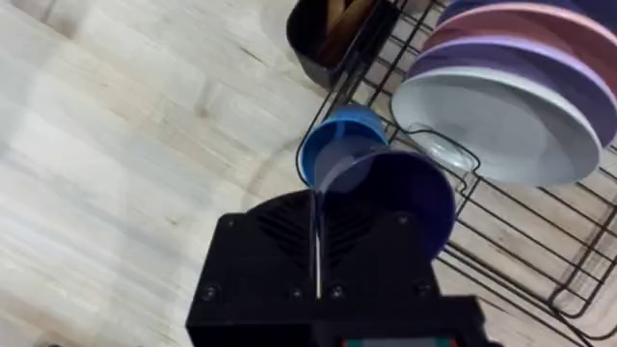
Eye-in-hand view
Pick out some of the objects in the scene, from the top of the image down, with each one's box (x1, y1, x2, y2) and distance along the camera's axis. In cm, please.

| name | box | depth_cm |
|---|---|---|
| black wire dish rack | [302, 0, 617, 346] | 42.0 |
| wooden utensil | [317, 0, 374, 67] | 30.1 |
| black utensil holder | [286, 0, 398, 91] | 30.2 |
| pink plate | [423, 3, 617, 95] | 23.7 |
| purple plate | [407, 36, 617, 147] | 23.8 |
| white plate | [391, 67, 601, 186] | 31.3 |

